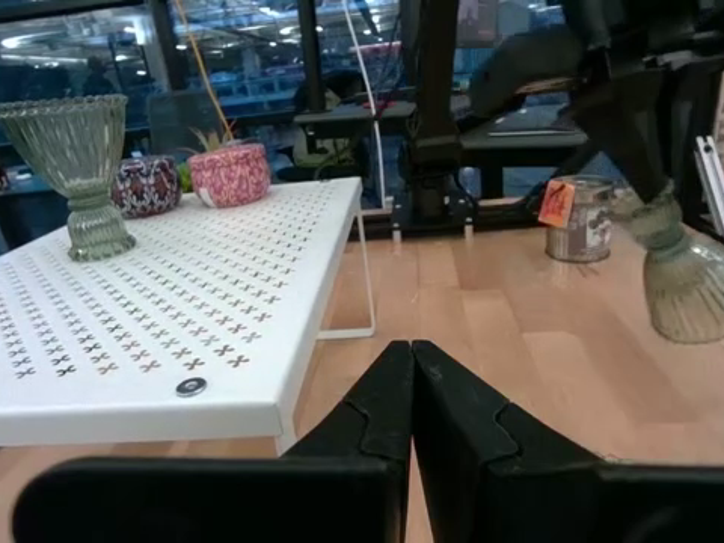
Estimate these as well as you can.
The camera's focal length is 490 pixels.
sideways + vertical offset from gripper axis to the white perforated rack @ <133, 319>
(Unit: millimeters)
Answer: 115 left and 39 down
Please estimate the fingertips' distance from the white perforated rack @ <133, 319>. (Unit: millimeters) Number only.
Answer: 161
